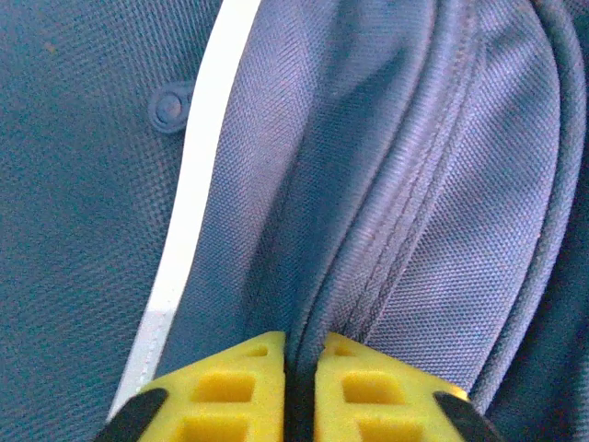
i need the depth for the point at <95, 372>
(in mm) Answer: About 101 millimeters
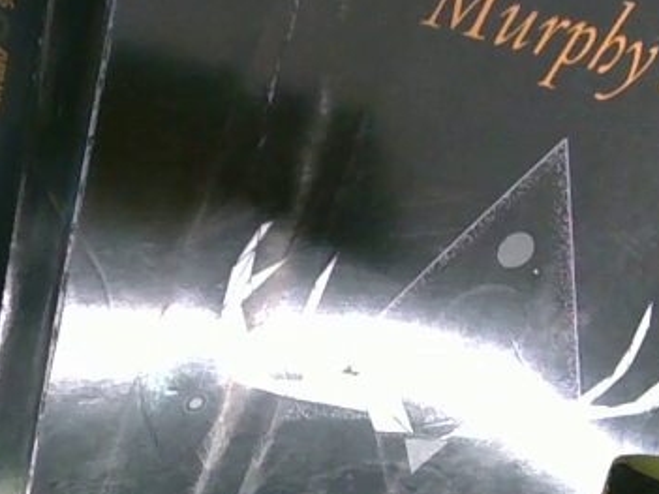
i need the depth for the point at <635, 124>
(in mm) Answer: About 103 millimeters
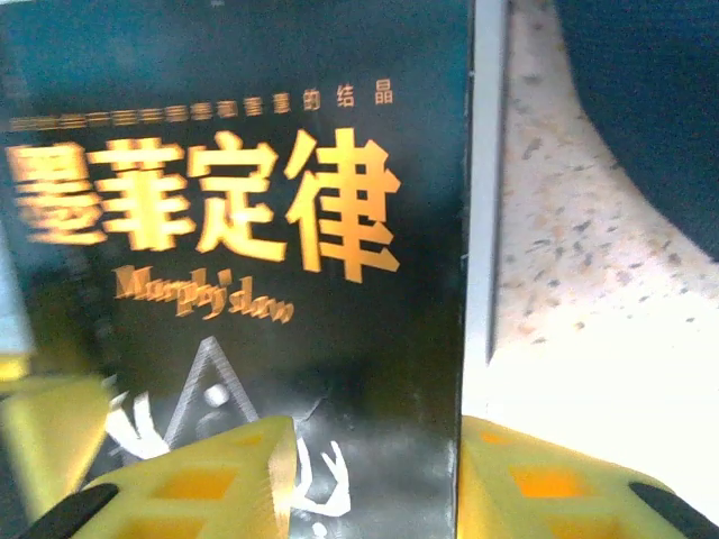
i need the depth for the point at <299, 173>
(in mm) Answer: About 88 millimeters
